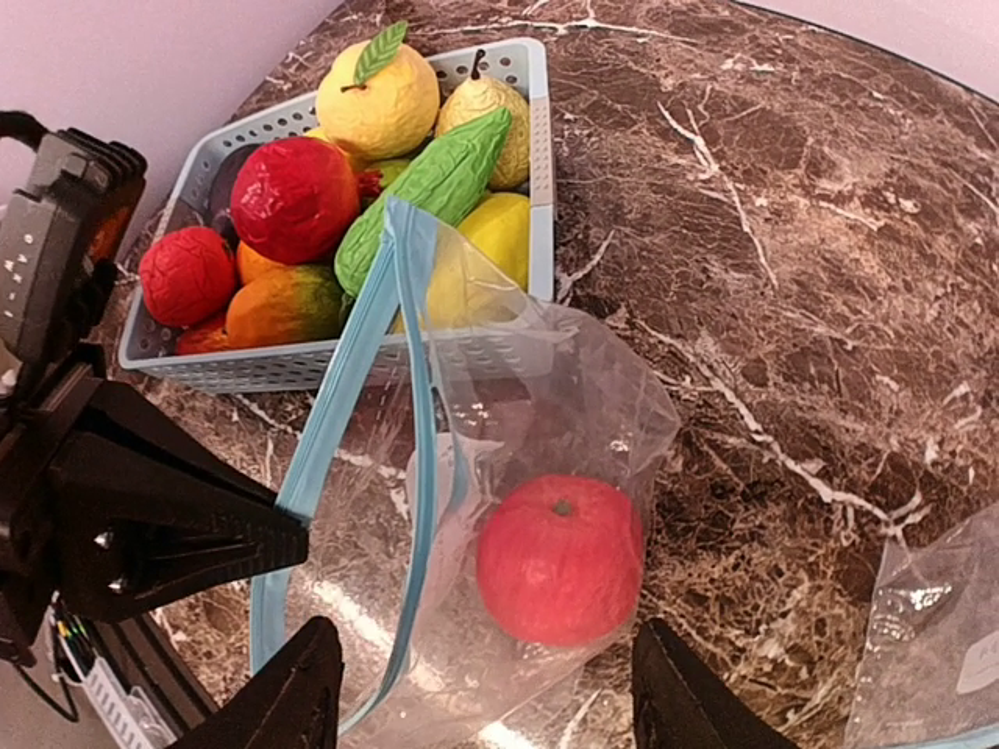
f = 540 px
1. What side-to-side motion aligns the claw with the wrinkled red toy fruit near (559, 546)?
right by 2.8 centimeters
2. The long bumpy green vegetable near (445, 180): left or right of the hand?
left
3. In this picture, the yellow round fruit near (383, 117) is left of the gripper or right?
left
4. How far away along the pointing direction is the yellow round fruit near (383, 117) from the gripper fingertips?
~24.7 centimeters
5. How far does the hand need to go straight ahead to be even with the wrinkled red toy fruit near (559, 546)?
~8.8 centimeters
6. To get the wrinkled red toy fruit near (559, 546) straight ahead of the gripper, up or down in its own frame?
down
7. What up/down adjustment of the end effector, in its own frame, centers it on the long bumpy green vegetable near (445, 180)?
up by 6.5 centimeters
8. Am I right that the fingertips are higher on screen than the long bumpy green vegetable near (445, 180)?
no
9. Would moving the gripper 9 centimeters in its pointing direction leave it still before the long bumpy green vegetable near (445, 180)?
yes
